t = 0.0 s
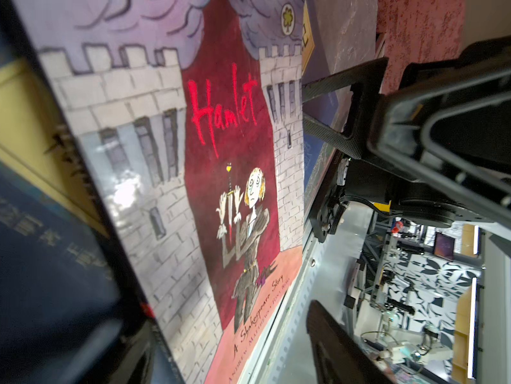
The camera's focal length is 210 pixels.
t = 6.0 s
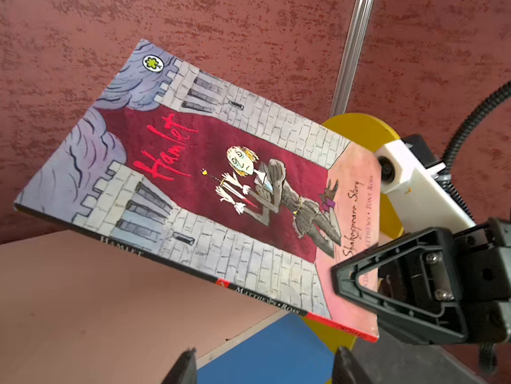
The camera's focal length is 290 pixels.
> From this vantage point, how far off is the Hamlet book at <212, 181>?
roughly 17.5 cm
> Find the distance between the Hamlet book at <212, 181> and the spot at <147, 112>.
roughly 5.7 cm
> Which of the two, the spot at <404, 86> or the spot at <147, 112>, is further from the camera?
the spot at <404, 86>
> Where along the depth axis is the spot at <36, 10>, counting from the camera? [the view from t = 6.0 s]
roughly 38.6 cm
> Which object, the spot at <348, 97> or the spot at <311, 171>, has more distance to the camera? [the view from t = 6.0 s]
the spot at <348, 97>
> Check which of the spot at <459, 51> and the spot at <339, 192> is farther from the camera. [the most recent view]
the spot at <459, 51>
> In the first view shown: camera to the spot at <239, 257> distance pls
roughly 12.3 cm
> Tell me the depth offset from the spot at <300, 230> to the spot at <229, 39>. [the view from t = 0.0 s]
roughly -10.5 cm
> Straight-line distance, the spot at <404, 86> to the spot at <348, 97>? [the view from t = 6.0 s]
roughly 16.7 cm
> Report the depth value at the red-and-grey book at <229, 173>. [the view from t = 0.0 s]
roughly 10.1 cm
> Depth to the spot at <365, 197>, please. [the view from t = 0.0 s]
roughly 28.9 cm
